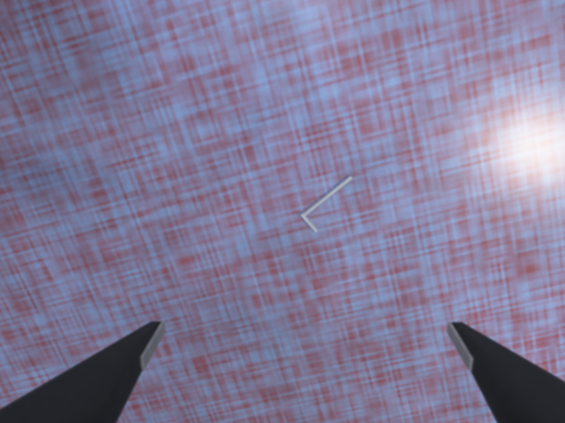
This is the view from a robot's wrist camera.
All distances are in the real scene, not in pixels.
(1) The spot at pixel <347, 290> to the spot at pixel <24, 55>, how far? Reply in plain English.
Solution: The 3D distance between the spot at pixel <347, 290> and the spot at pixel <24, 55> comes to 28.3 cm.
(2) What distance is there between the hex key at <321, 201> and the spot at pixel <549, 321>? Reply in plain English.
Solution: Between the hex key at <321, 201> and the spot at pixel <549, 321>, the distance is 20.6 cm.
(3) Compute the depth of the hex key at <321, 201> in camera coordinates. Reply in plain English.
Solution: The hex key at <321, 201> is at a depth of 29.3 cm.
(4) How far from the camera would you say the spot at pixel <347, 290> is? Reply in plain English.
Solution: The depth of the spot at pixel <347, 290> is 31.6 cm.
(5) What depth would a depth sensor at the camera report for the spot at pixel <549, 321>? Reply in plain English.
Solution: From the viewpoint of this photo, the spot at pixel <549, 321> is 31.4 cm away.
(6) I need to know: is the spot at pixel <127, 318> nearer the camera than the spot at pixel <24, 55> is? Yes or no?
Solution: No
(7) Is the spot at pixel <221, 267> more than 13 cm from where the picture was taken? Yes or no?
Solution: Yes
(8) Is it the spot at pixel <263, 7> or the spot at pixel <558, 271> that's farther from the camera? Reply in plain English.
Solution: From the camera's viewpoint, the farther of the spot at pixel <263, 7> and the spot at pixel <558, 271> is the spot at pixel <558, 271>.
